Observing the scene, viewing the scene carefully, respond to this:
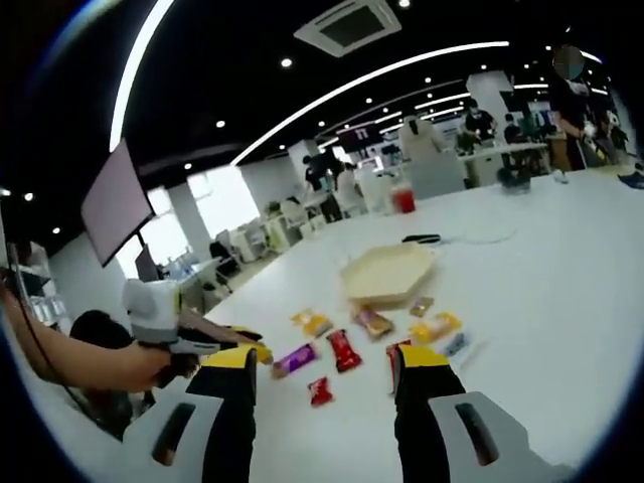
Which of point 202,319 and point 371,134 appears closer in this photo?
point 202,319

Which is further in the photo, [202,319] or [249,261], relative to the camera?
[249,261]

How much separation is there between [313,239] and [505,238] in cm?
85.1

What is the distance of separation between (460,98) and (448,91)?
1.360ft

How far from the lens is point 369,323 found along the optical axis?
1.040 ft

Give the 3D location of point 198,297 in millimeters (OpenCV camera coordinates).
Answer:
(-1297, 485, 1855)

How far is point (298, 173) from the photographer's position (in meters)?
5.899

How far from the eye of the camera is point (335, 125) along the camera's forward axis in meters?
5.237

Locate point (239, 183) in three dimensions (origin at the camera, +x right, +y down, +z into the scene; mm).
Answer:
(-2368, -1815, 5324)

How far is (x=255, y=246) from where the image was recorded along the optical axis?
177.75 inches

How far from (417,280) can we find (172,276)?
2.529 metres

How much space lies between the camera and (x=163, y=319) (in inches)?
6.95

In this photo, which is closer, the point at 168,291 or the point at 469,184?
the point at 168,291

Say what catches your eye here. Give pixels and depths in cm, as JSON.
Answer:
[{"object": "small red packet", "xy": [320, 390], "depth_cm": 23.3}, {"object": "cream hexagonal container", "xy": [387, 274], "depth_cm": 45.3}, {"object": "purple packet", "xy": [297, 358], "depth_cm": 30.5}]

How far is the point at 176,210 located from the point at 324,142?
4348 millimetres

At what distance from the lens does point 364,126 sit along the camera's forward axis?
8.671ft

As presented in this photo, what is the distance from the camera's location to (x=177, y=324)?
0.193 meters

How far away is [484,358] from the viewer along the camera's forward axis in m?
0.177
